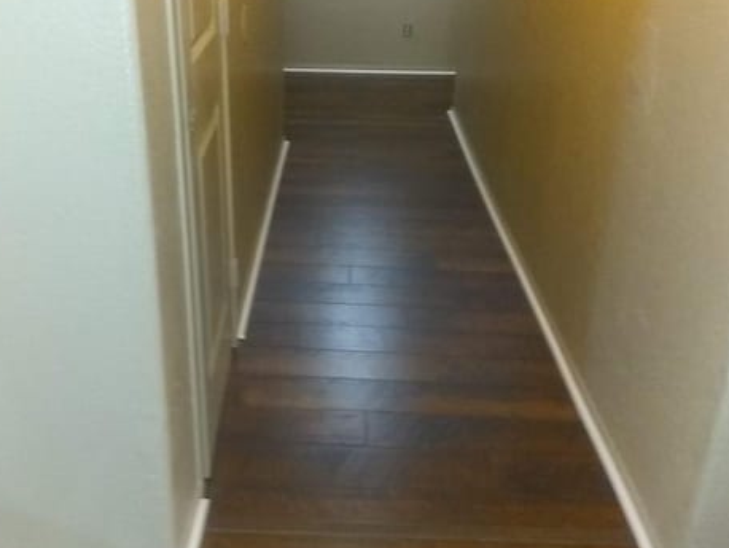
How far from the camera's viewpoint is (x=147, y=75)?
1.22m

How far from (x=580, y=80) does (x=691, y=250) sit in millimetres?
925

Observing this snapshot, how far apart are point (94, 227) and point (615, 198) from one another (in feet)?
4.43

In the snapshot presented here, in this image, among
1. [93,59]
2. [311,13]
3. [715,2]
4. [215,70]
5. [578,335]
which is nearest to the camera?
[93,59]

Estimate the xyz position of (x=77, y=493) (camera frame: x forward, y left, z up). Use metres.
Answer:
(1.55, 0.58, -0.44)

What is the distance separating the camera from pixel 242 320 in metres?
2.55

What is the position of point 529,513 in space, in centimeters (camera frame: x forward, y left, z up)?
(189, -39, -57)

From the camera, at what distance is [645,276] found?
1832 mm

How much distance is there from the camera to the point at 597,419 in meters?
2.16

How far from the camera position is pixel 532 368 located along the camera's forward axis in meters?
2.46

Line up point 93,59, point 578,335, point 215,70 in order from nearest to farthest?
point 93,59, point 215,70, point 578,335

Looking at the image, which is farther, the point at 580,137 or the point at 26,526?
the point at 580,137

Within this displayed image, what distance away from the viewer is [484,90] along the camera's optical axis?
3.92m

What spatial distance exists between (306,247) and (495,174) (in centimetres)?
101

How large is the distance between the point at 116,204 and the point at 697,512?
127cm

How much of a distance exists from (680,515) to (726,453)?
211mm

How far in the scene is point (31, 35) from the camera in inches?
44.9

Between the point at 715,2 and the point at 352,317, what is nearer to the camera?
the point at 715,2

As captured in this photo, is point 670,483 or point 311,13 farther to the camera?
point 311,13

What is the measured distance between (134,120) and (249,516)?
104 cm

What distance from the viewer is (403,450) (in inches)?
81.7

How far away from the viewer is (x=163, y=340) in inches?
55.3

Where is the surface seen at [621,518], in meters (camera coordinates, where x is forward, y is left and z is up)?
(1.89, -0.61, -0.58)
